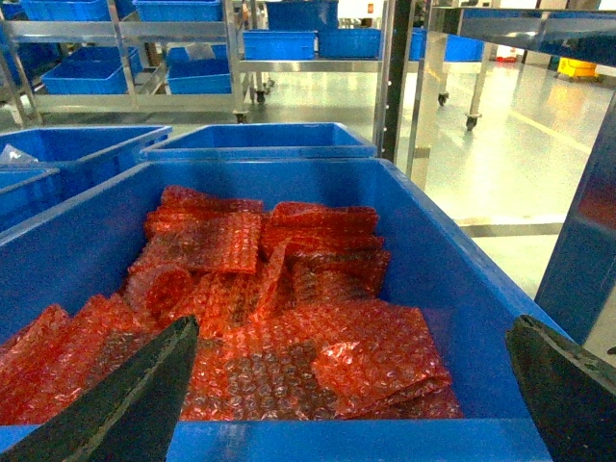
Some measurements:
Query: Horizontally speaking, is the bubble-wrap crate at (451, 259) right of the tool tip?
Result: yes
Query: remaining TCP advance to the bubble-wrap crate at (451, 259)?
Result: 0.151 m
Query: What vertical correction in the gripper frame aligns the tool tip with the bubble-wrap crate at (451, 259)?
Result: 0.077 m down
